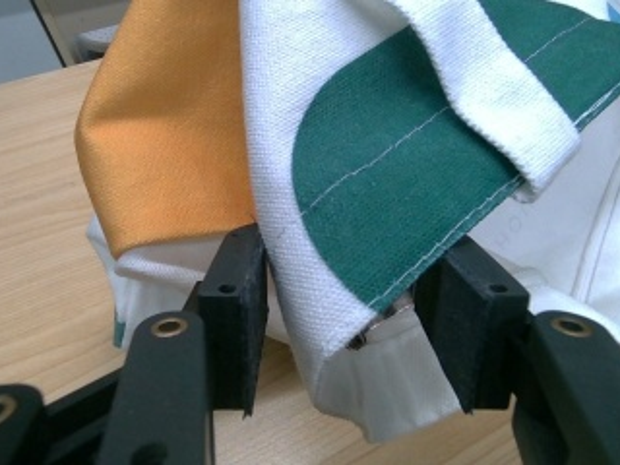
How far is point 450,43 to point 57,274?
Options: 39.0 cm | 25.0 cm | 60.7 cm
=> 25.0 cm
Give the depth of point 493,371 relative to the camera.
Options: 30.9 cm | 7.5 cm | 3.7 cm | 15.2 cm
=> 7.5 cm
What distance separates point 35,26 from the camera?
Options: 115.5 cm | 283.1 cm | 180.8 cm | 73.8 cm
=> 115.5 cm
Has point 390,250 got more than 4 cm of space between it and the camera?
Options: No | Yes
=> Yes
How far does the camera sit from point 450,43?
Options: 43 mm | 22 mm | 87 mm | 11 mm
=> 87 mm
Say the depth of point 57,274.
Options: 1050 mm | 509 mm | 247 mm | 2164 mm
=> 247 mm
